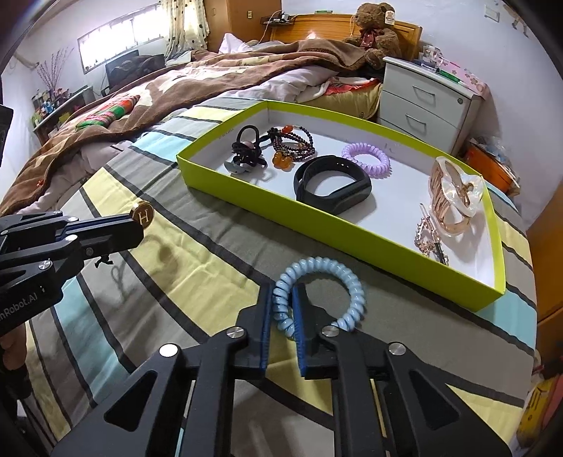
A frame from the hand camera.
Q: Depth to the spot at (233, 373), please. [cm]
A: It's 6.2 centimetres away.
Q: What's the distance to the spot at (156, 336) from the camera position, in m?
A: I'd say 0.110 metres.
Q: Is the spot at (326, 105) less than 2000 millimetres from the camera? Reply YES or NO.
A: YES.
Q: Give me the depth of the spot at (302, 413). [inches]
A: About 3.4 inches from the camera.
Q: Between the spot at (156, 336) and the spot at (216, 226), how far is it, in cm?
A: They're about 9.1 centimetres apart.
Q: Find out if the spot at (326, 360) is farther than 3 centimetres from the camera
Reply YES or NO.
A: YES.
